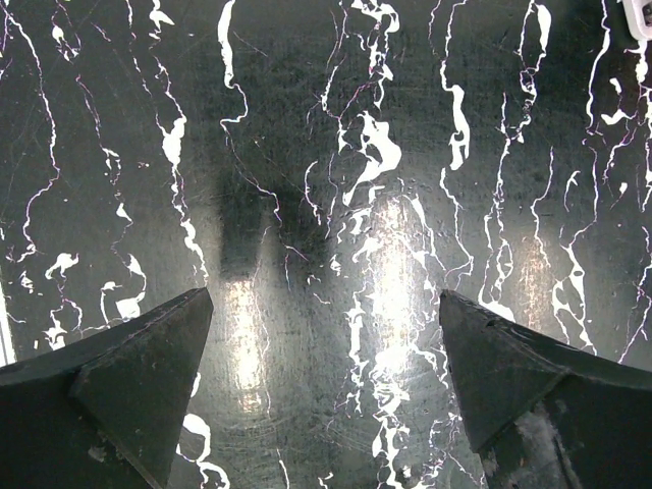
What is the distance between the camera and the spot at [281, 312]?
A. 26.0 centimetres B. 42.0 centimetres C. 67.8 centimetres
A
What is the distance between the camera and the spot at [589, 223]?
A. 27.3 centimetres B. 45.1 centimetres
A
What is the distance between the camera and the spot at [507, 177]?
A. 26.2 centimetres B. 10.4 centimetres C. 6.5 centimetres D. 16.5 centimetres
A
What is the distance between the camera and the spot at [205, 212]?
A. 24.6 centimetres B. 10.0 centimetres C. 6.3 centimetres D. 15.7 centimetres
A
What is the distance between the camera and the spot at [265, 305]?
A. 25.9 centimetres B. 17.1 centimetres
A
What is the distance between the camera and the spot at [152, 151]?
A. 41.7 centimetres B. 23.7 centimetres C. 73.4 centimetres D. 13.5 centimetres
B
